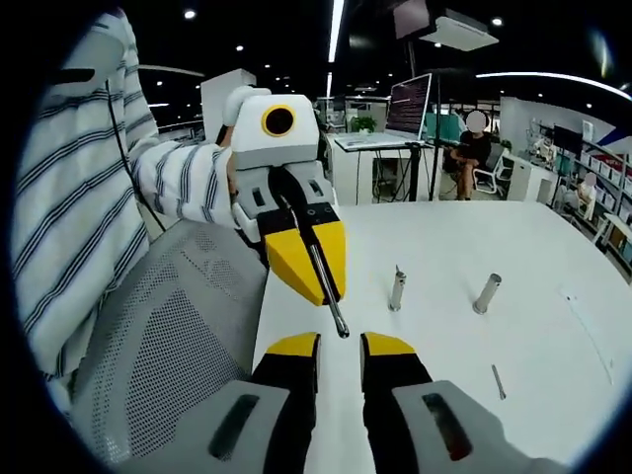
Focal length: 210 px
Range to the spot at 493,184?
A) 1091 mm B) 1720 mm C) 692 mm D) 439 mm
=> B
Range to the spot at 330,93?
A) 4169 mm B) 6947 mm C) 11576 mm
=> A
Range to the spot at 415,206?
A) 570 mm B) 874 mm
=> A
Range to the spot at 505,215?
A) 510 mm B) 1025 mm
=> A
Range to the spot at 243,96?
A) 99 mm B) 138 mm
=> B
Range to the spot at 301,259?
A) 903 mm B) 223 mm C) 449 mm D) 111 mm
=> D
